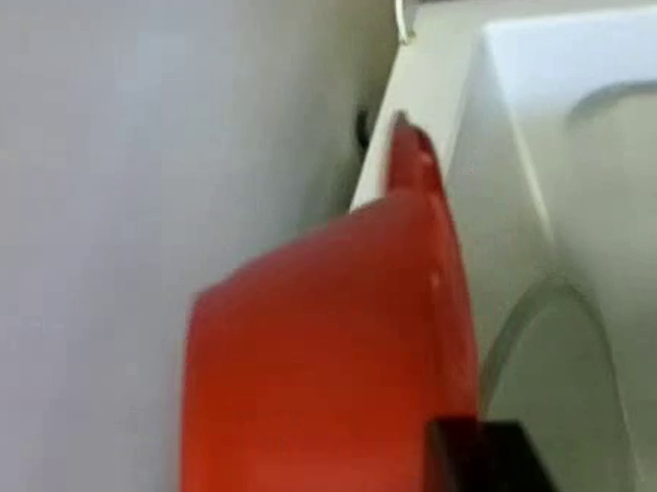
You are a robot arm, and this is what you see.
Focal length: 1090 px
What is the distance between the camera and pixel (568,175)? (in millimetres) around 462 millimetres
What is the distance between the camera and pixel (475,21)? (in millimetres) around 404 millimetres
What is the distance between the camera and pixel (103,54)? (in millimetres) around 298 millimetres
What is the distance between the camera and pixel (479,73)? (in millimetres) around 404 millimetres
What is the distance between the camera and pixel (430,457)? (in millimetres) around 159 millimetres
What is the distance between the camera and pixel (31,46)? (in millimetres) around 271 millimetres
